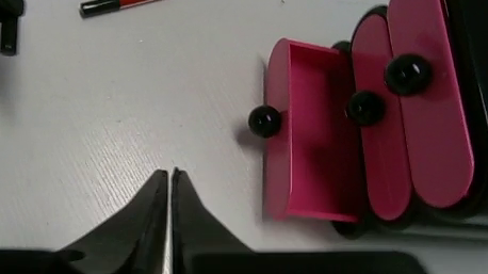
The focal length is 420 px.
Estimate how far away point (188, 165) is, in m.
0.391
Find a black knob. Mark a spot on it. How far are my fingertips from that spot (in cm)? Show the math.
Where the fingertips would meet: pixel (170, 180), depth ≈ 14.9 cm
Black knob: pixel (408, 74), depth ≈ 28.2 cm
Forward = object depth - fingertip depth = 28.2 - 14.9 = 13.3 cm
Right of the fingertips ≈ 15.7 cm
Down from the fingertips ≈ -5.8 cm
Distance = √(forward² + right² + down²) = √(13.3² + 15.7² + (-5.8)²) = 21.4 cm
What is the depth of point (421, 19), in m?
0.300
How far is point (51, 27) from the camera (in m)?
0.408
